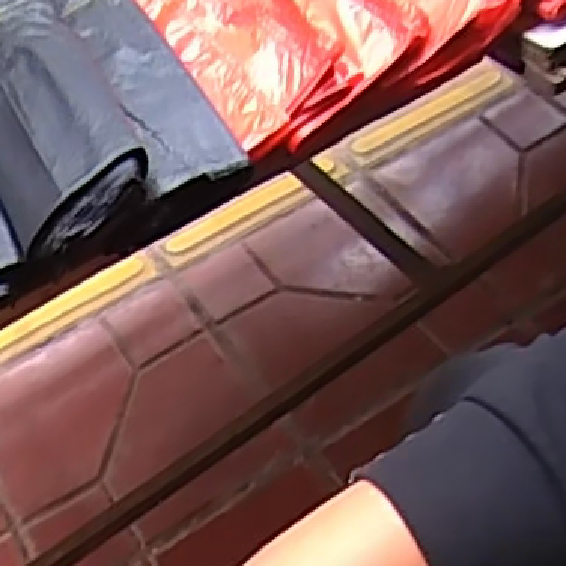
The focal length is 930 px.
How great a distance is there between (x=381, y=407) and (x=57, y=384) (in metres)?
0.39

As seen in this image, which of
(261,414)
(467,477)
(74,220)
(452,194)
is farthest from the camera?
(452,194)

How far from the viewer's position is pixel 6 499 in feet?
3.33

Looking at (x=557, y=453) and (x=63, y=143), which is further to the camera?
(x=63, y=143)

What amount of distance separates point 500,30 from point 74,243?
1.048 feet

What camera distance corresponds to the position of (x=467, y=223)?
1374 millimetres

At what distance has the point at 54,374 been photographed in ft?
3.71

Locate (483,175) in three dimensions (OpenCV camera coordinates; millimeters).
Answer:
(299, -161, 1393)

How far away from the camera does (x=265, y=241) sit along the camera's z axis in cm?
124.8

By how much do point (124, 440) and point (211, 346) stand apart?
158 mm

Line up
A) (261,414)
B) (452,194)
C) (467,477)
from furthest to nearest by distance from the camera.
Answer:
(452,194) → (261,414) → (467,477)

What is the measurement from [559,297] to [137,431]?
561mm

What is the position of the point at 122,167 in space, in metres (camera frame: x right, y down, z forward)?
(-0.083, -0.059, 0.475)

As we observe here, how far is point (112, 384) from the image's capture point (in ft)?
3.74

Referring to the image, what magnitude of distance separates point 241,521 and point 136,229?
60.0 cm

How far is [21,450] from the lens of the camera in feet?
3.55

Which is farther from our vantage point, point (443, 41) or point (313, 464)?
point (313, 464)

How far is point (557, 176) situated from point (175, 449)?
731mm

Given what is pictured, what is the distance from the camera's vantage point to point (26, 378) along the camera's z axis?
1123mm

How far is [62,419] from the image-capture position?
3.657 feet

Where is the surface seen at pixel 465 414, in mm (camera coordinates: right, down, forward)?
(83, 60, 430)

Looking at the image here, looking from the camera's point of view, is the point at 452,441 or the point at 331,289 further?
the point at 331,289

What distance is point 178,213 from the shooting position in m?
0.51
